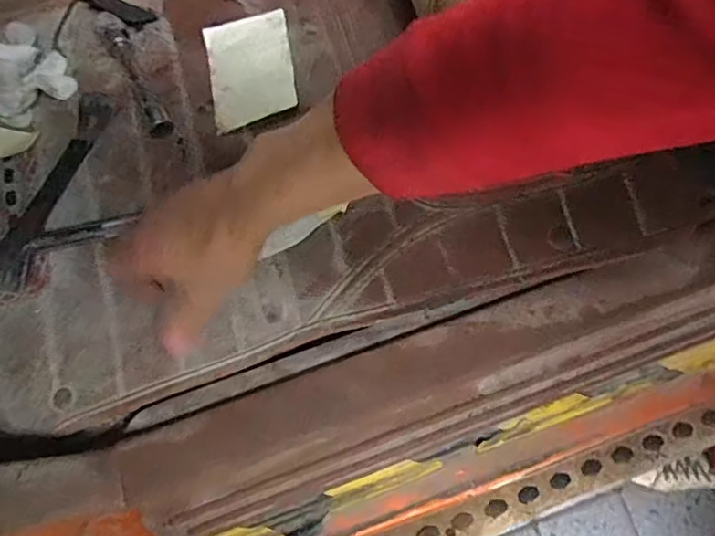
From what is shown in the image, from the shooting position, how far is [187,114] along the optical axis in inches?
21.29

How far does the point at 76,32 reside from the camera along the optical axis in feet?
1.938

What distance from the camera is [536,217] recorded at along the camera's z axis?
0.428 meters

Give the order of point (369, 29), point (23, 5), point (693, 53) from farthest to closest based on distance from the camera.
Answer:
point (23, 5) > point (369, 29) > point (693, 53)

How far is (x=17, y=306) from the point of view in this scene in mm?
484

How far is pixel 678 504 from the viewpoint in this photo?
95.0 centimetres

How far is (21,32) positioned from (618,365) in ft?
2.081

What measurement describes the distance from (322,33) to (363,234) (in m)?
0.211

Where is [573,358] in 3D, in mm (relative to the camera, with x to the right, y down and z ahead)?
(168, 70, 434)

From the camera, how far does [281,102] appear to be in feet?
1.691

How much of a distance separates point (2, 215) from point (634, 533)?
102.5 centimetres

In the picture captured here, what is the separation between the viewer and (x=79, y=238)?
49.8 centimetres

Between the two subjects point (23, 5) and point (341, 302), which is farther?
point (23, 5)

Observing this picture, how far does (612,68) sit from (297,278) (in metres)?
0.295

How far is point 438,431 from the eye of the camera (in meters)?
0.427

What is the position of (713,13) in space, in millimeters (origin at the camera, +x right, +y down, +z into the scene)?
(124, -88, 193)

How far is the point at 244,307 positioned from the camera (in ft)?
1.519

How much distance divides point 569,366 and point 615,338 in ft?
0.141

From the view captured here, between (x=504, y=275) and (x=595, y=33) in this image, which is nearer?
(x=595, y=33)

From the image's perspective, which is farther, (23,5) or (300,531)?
(23,5)

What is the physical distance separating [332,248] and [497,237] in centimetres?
13.0

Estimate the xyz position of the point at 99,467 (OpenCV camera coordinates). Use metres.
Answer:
(-0.182, 0.141, 0.406)

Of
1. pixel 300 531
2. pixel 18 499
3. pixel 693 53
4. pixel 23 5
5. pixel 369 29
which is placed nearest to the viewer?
pixel 693 53
